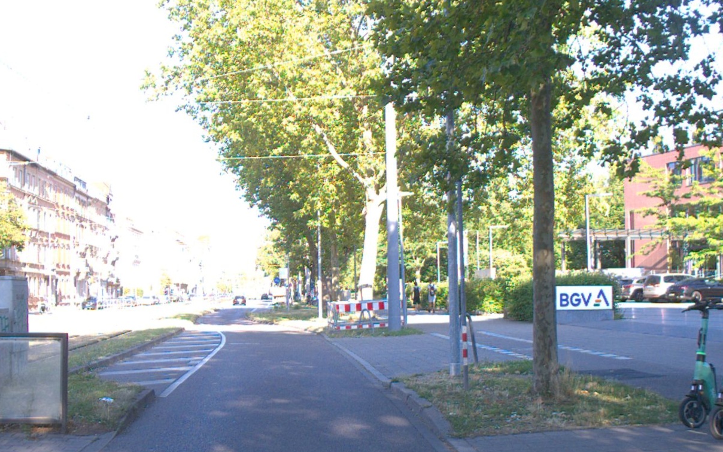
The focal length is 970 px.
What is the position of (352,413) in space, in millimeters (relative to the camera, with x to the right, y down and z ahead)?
(-109, 2066, 11102)

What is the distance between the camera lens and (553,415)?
33.2 ft

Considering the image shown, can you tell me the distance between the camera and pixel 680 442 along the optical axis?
8.60m

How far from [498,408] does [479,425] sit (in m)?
0.89

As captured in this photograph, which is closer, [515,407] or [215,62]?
[515,407]

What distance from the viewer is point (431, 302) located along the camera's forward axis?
5575 centimetres

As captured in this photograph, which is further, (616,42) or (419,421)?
(616,42)

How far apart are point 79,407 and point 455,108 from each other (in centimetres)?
721

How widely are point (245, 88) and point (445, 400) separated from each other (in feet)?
87.7

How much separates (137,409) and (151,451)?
2203mm

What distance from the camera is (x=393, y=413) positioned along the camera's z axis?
11.1m

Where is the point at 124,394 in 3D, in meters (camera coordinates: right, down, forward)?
(-2.82, 1.90, 11.30)

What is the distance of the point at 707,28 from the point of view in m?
11.9

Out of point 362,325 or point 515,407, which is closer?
point 515,407

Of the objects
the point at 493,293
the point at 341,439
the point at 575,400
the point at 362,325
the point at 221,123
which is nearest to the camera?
the point at 341,439

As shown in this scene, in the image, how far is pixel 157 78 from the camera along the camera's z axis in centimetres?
3836

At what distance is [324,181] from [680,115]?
3025 centimetres

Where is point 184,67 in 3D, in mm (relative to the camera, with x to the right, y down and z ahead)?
(-6541, -5565, 35569)

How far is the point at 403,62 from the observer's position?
13.9 metres

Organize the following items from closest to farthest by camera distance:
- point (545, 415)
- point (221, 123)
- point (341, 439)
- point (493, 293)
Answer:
point (341, 439) → point (545, 415) → point (221, 123) → point (493, 293)

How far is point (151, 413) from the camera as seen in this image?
35.7ft

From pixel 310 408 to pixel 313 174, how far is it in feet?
105

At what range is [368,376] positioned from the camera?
53.3 feet
